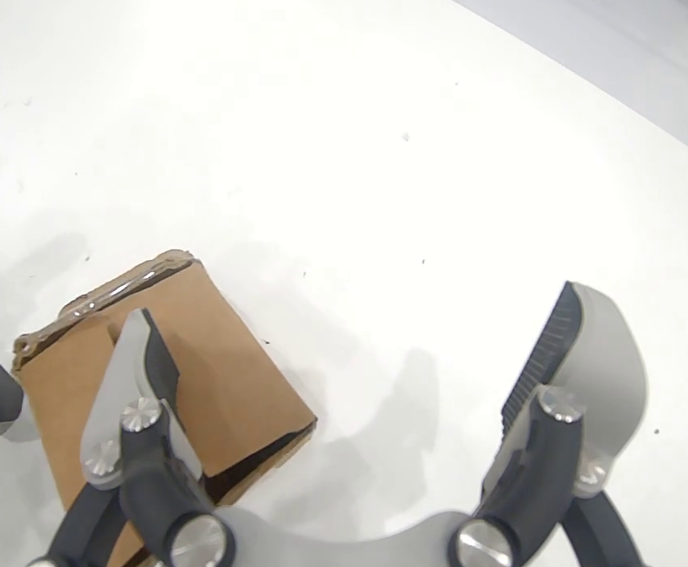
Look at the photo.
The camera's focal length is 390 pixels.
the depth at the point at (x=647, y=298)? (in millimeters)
About 267 mm.
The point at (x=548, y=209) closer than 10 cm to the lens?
Nope.
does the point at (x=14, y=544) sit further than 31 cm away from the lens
Nope.
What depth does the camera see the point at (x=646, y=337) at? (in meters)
About 0.254 m.
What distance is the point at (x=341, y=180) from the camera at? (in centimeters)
About 27.3 cm.
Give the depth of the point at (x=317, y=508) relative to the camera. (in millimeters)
About 189 mm.
